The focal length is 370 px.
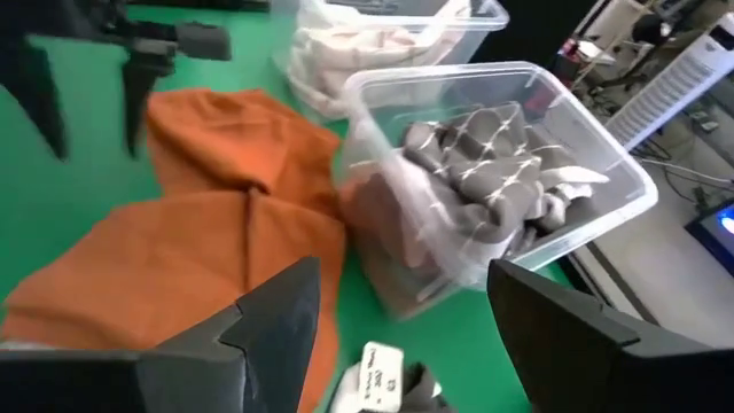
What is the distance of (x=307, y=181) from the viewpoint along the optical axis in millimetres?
373

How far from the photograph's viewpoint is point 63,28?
22.4 cm

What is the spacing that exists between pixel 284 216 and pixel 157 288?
0.11m

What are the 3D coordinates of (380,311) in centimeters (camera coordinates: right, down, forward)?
(0.9, 9.6, 34.5)

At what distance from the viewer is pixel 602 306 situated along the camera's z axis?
0.07m

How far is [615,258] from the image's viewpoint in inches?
71.25

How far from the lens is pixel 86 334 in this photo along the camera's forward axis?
0.795ft

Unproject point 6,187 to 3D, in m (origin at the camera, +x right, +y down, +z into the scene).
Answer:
(-0.298, -0.017, 0.301)

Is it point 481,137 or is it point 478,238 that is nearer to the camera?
point 478,238

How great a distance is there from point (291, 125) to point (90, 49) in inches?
9.61

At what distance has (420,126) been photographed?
1.072ft

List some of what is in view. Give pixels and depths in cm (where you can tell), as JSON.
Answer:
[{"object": "orange towel", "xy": [208, 218], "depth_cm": 32.8}, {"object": "white grid", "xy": [493, 162]}]

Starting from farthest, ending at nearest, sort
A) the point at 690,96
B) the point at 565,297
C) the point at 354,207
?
1. the point at 690,96
2. the point at 354,207
3. the point at 565,297

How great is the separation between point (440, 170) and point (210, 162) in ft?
0.70

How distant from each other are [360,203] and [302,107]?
199mm

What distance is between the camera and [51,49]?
1.289 feet

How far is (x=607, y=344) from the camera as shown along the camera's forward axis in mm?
62
